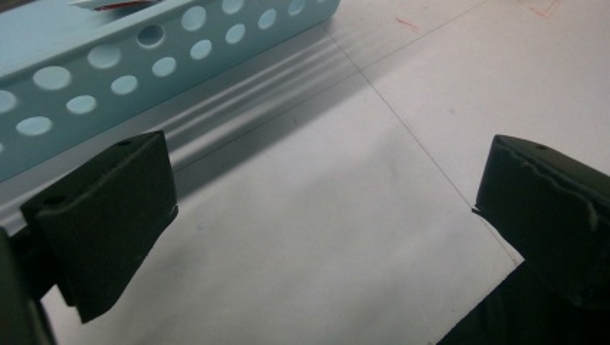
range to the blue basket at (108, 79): 3.9 in
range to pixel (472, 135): 5.7 in
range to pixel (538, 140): 5.8 in
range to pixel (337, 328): 4.4 in
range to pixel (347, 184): 5.1 in
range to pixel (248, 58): 5.6 in
